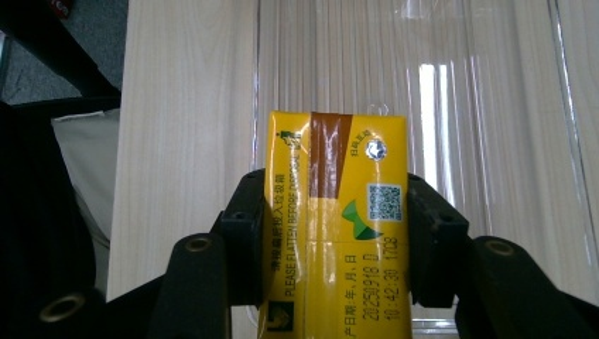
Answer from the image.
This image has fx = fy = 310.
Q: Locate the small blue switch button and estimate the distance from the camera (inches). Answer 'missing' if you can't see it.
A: missing
Q: So how far away from us is pixel column 506, row 221 in this picture?
A: 8.4 inches
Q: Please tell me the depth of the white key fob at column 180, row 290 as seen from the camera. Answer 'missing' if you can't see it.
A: missing
Q: Where in the image do you see a yellow drink carton, and how far from the camera (in inches)? Answer 'missing' if you can't see it.
A: column 336, row 226, 2.7 inches
